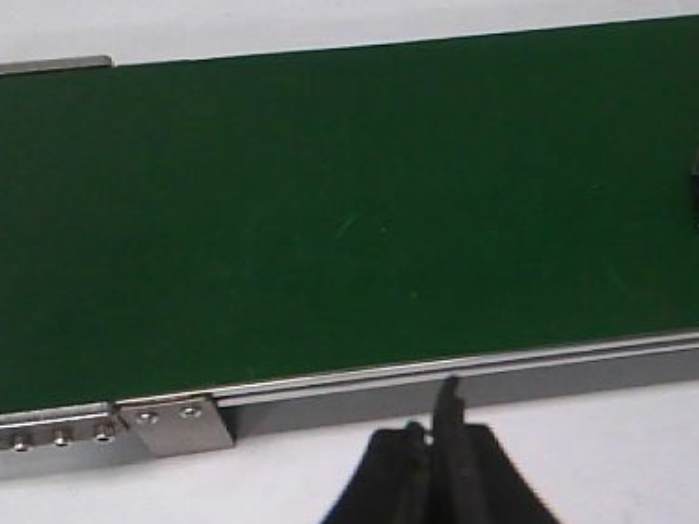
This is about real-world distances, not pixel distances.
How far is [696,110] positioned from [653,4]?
0.142 m

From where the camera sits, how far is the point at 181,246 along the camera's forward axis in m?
0.362

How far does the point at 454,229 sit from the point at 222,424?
0.120 m

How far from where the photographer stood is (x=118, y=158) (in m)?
0.380

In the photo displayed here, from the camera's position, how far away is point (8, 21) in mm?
498

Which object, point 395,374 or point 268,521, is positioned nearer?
point 395,374

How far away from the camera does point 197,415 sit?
344mm

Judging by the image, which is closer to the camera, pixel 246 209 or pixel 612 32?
pixel 246 209

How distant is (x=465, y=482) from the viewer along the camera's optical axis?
0.321ft

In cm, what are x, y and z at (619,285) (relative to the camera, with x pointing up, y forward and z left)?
(-0.9, 34.7, -10.5)

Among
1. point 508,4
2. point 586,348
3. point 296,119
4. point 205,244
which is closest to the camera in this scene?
point 586,348

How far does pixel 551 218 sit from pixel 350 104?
0.321 feet

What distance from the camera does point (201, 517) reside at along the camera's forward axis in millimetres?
385

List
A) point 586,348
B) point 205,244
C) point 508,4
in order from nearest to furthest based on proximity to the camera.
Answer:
point 586,348
point 205,244
point 508,4

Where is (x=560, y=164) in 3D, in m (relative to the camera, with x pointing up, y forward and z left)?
(0.041, 0.373, -0.087)

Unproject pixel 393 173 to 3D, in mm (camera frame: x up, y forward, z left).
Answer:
(36, 373, -18)

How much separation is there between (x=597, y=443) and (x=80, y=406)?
0.702 feet

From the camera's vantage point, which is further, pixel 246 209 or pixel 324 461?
pixel 324 461

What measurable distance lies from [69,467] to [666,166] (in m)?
0.280

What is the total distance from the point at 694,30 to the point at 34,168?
0.943 ft

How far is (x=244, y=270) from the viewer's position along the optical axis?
0.356 m

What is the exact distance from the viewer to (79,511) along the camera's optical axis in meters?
0.388

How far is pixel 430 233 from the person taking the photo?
1.183 ft
